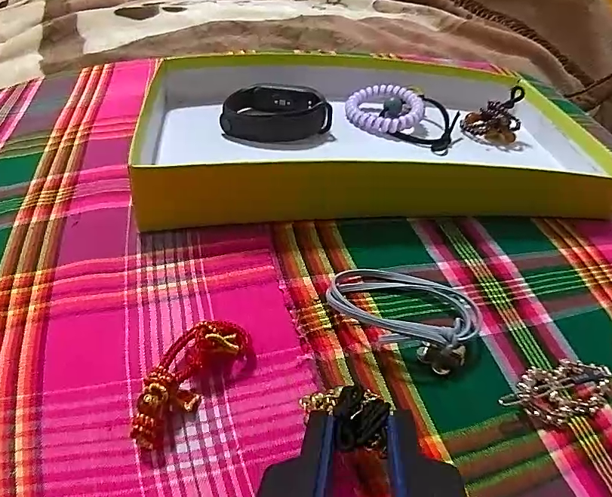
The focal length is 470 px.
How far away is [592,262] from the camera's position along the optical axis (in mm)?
214

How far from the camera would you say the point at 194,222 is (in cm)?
20.3

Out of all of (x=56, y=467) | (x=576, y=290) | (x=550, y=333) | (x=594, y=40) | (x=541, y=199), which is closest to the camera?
(x=56, y=467)

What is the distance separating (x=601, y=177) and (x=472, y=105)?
0.144 meters

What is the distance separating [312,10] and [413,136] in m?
0.589

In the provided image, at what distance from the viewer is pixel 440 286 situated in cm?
18.1

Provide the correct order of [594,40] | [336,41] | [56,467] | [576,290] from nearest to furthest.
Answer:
[56,467] → [576,290] → [336,41] → [594,40]

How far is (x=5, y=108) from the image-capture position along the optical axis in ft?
0.996

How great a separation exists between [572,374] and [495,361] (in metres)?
0.033

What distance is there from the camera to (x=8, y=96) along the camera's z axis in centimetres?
32.3

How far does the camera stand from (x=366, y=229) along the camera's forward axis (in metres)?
0.216

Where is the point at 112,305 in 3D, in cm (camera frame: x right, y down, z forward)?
(-7.5, 2.0, 16.8)

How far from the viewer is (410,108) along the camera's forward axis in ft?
0.977

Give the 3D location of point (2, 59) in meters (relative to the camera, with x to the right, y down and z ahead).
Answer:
(-0.459, -0.294, 0.544)

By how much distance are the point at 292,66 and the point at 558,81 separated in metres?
0.616

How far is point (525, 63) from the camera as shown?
27.86 inches

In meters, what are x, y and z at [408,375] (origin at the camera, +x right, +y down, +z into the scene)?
(0.036, 0.044, 0.156)

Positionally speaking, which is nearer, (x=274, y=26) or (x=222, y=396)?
(x=222, y=396)

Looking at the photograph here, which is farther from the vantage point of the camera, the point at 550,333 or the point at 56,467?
the point at 550,333

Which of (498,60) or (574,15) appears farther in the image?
(574,15)

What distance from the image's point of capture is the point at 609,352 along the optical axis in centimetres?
16.9

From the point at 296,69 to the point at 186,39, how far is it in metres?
0.377

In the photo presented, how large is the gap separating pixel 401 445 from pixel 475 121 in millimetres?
276
